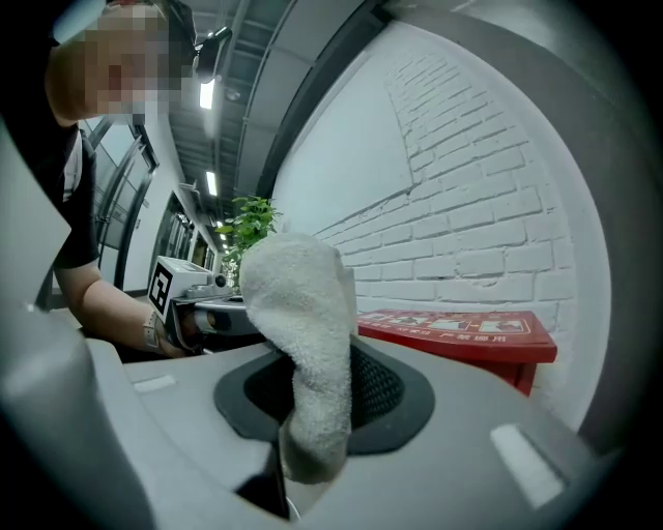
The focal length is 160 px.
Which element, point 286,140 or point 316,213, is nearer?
point 316,213

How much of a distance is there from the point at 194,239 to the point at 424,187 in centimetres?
671.6

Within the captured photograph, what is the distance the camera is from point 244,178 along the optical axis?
126.47 inches

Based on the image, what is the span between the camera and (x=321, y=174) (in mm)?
1147

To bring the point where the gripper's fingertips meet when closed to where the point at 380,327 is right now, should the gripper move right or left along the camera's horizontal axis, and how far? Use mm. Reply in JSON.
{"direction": "right", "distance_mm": 96}

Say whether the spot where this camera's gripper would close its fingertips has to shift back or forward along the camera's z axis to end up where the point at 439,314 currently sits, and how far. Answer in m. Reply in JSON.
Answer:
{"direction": "forward", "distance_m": 0.185}

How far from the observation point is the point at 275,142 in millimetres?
2375

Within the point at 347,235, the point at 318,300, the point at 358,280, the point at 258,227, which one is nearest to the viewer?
the point at 318,300

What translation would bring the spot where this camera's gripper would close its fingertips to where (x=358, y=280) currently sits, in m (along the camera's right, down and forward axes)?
(0.134, 0.029, 0.546)

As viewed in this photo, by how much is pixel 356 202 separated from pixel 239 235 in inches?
44.36

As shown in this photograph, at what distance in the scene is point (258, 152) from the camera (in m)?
2.530

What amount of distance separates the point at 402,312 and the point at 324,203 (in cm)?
86.3

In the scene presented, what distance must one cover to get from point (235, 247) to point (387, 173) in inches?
51.76

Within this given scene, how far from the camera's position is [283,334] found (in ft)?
0.262

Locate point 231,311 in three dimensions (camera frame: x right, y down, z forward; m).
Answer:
(-0.095, 0.049, 0.134)

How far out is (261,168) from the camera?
2937 millimetres

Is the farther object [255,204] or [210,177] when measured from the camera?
[210,177]

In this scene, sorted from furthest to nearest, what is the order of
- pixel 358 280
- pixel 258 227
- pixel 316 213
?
pixel 258 227 > pixel 316 213 > pixel 358 280

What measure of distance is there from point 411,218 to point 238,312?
0.533 m

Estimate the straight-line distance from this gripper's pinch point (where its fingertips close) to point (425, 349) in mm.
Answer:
162

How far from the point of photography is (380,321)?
0.294 m

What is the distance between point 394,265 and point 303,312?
492 mm

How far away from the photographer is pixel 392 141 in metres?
0.568

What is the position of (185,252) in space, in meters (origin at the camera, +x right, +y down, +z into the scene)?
(-5.171, -0.315, 4.478)

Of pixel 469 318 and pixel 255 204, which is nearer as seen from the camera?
pixel 469 318

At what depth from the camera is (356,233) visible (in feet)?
2.315

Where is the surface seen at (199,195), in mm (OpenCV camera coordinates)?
(-4109, -2086, 3897)
